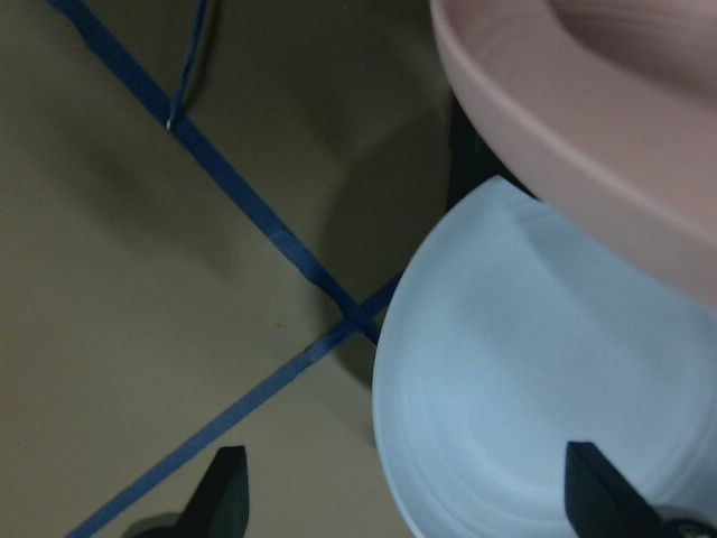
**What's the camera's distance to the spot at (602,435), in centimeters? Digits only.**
25.9

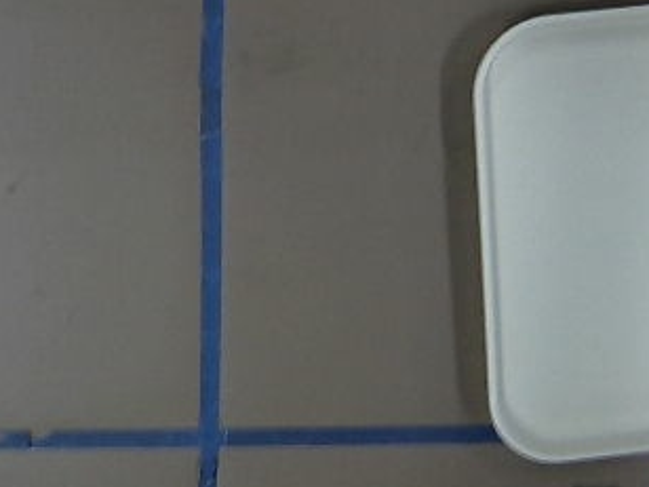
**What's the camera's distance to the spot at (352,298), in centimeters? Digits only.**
48.3

